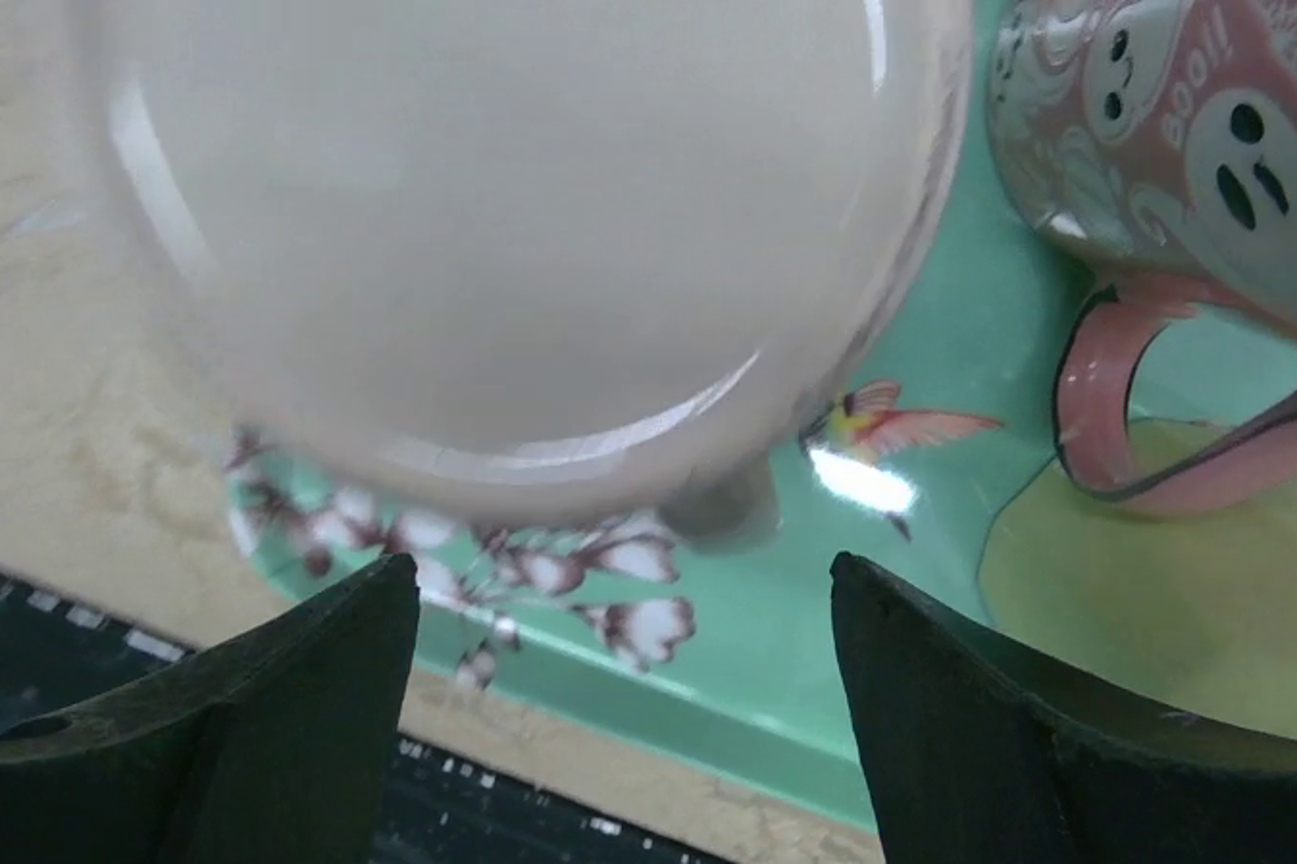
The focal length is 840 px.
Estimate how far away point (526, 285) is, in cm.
21.0
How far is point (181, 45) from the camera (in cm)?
19.6
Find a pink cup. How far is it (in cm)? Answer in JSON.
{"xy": [1211, 124], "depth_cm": 10.1}
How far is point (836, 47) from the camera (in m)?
0.18
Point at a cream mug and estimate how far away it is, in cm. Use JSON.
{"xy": [532, 226], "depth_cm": 20.4}
